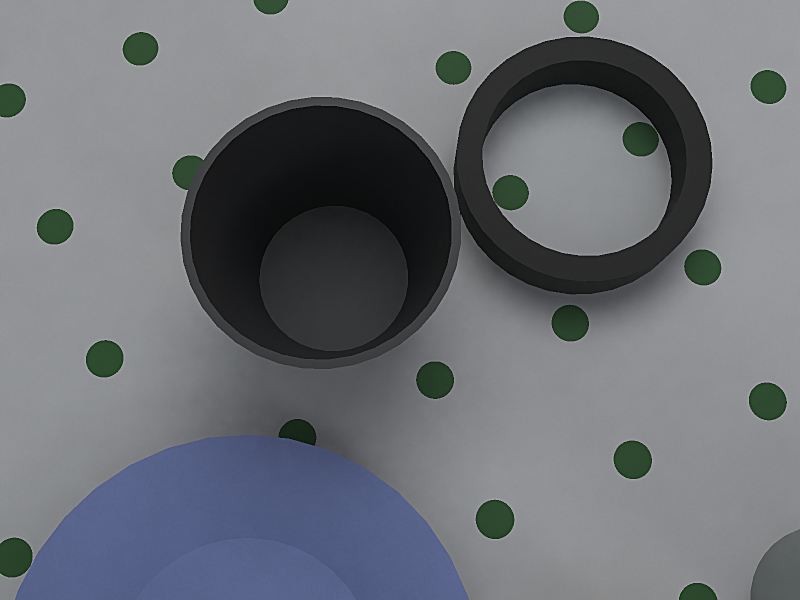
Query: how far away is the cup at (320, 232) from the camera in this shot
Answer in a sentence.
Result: I'd say 43.5 cm.
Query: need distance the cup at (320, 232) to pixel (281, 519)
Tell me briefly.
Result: Around 10.9 cm.
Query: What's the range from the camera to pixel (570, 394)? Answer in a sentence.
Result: It's 42.8 cm away.
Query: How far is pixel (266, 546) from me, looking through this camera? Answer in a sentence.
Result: The camera is 41.3 cm from pixel (266, 546).
